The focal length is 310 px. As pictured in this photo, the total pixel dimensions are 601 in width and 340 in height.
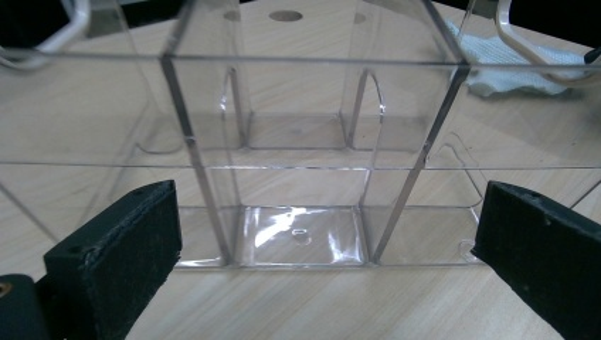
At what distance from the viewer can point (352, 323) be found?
154 mm

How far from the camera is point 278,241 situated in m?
0.184

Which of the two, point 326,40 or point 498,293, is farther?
point 326,40

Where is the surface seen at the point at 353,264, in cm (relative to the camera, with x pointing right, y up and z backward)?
(3.0, -5.4, -17.5)

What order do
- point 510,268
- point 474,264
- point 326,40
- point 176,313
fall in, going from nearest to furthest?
1. point 510,268
2. point 176,313
3. point 474,264
4. point 326,40

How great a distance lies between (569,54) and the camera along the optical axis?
31.9 centimetres

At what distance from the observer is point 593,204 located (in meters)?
0.213

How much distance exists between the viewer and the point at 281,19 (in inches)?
17.47

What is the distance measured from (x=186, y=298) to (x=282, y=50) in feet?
0.989

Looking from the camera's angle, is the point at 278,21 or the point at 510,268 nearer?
the point at 510,268

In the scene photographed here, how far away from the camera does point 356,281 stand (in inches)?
6.68

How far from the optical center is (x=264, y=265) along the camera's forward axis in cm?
17.4

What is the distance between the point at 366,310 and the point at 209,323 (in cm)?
8.0

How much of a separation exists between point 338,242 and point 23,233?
7.50 inches

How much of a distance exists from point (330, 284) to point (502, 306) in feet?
0.299

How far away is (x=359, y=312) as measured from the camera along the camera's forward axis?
0.158 metres

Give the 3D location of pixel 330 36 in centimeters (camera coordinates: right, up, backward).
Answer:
(4.0, 17.7, -40.4)
